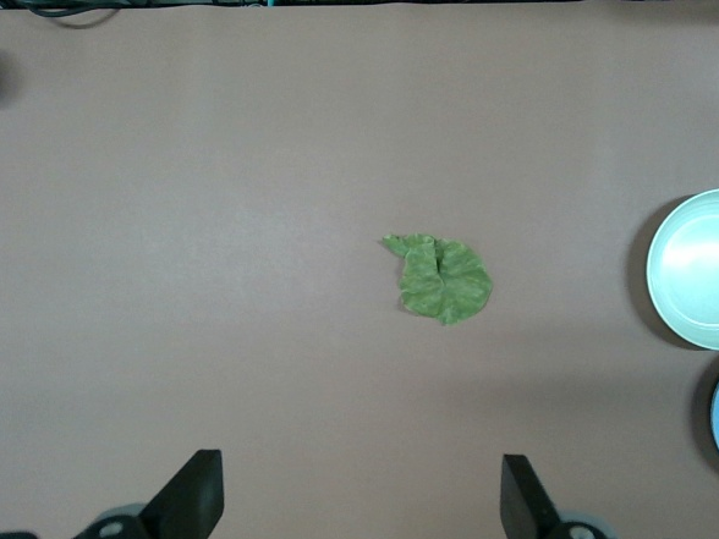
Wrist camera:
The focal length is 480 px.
For a student exercise: find the displacement, in the gripper frame, from the fingertips to the leaf. [inches] Just the number. Use signs: + is right and up and forward.
Answer:
2.9, 1.7, 17.0
